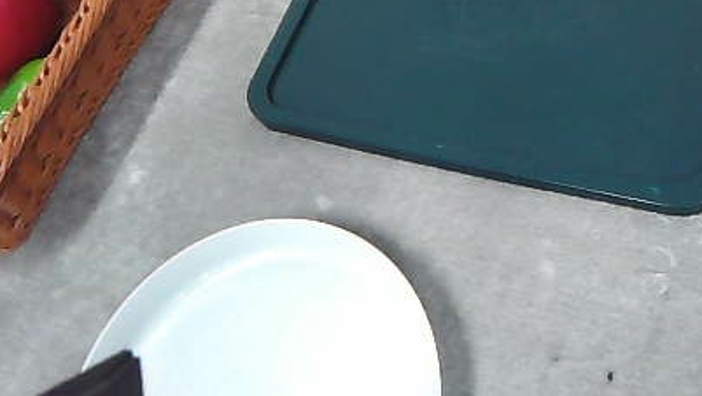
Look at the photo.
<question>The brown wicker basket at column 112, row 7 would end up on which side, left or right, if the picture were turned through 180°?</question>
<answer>Right.</answer>
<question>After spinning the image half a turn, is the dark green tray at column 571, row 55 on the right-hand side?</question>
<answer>No.</answer>
